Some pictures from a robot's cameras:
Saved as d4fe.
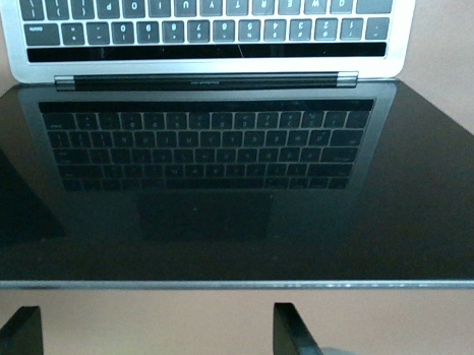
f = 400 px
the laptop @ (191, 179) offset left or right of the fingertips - 14 millimeters to the right
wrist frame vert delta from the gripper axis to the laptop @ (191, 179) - 52 millimeters up
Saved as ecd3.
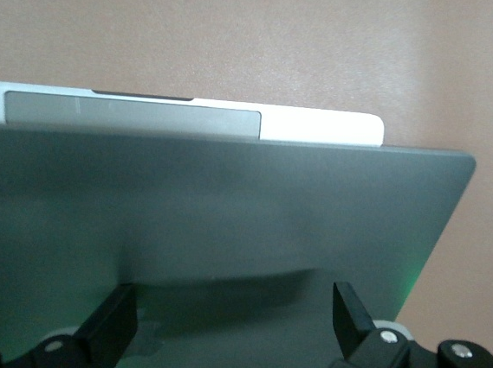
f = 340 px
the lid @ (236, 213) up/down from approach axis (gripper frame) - 38 millimeters up
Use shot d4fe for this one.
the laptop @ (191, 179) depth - 196 millimeters
